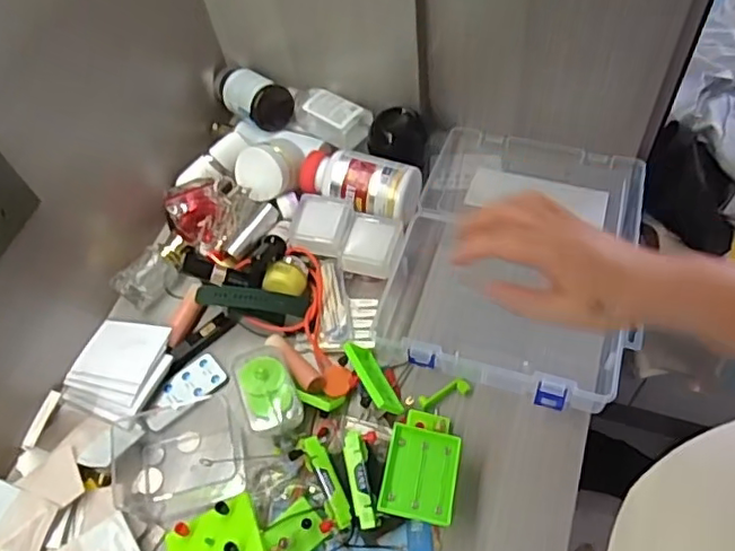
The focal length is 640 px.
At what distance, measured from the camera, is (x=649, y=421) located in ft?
4.274

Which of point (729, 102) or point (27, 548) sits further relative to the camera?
point (729, 102)

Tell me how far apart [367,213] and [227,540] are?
0.337m

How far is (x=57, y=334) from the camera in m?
0.669

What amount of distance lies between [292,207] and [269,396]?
0.231 meters

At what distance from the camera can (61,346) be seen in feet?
2.192

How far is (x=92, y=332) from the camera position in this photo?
2.247 ft

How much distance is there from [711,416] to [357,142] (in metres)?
0.945

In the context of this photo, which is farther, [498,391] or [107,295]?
[107,295]

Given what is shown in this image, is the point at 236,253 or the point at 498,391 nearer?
the point at 498,391

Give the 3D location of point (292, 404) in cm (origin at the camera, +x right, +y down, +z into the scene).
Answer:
(-6.6, 11.5, 56.8)

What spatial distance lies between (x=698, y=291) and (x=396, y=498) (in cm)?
28.2

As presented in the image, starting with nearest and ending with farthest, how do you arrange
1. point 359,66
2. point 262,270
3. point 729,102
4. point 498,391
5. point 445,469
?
point 445,469
point 498,391
point 262,270
point 359,66
point 729,102

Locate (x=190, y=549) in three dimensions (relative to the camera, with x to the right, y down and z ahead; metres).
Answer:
(-0.146, 0.225, 0.530)

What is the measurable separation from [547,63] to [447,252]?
25.6 centimetres

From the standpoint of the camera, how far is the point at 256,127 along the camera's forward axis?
751 millimetres

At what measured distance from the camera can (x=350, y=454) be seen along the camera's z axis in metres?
0.538

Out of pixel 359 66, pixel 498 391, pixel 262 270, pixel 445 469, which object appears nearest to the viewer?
pixel 445 469

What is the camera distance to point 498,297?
440 millimetres

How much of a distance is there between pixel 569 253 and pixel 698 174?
22.43 inches

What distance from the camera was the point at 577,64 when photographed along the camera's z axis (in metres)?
0.735

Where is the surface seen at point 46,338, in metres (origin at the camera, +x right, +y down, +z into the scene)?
(-0.327, 0.064, 0.663)

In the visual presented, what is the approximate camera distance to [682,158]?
2.779 ft
